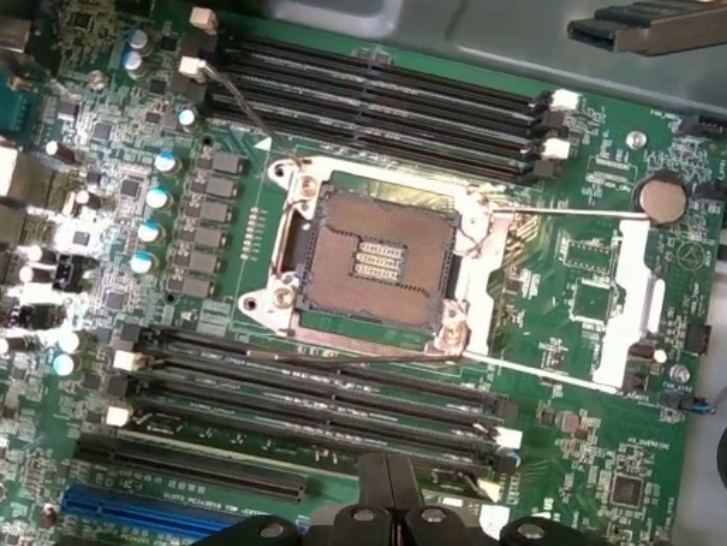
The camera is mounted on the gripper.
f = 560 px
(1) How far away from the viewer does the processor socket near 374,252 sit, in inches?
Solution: Looks like 9.1 in.
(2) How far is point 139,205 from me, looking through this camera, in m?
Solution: 0.226 m from the camera.
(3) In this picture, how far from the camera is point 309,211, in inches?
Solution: It's 9.1 in away.
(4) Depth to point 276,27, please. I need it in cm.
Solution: Depth: 23.2 cm.
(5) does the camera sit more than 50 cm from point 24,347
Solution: No.
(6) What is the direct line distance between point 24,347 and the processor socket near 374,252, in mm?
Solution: They're about 147 mm apart.
